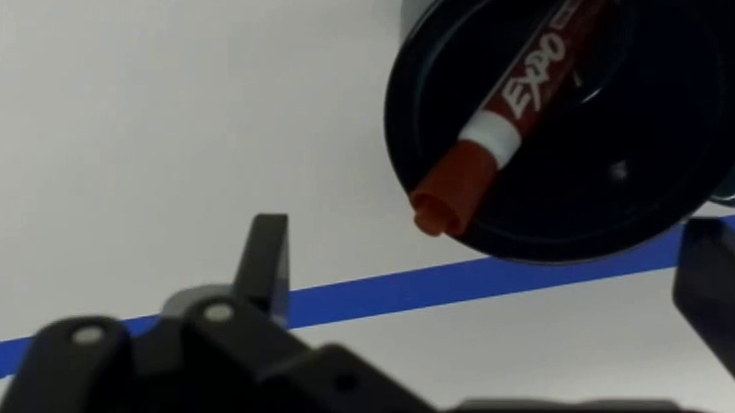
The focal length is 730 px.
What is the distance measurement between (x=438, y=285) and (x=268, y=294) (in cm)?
23.9

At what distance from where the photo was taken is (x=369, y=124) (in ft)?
1.027

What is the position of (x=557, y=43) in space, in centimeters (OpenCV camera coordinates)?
(6.0, -5.2, 22.9)

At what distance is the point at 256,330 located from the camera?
0.366 ft

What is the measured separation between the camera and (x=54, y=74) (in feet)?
1.000

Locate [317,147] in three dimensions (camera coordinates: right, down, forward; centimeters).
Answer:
(-2.2, -2.6, 32.0)

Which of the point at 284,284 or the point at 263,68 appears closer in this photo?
the point at 284,284

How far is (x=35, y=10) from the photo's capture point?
289 millimetres

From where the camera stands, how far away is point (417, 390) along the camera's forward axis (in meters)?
0.399

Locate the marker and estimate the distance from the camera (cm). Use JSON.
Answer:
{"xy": [525, 98], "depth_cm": 21.9}

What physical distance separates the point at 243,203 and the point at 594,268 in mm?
169

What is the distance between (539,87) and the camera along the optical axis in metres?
0.222

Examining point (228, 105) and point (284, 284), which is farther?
point (228, 105)

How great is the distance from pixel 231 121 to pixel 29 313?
0.538 ft

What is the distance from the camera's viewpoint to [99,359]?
10.3 cm

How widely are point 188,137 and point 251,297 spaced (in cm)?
20.8

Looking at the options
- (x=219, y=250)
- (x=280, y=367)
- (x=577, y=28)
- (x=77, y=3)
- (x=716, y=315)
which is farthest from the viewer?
(x=219, y=250)

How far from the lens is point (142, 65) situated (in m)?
0.301
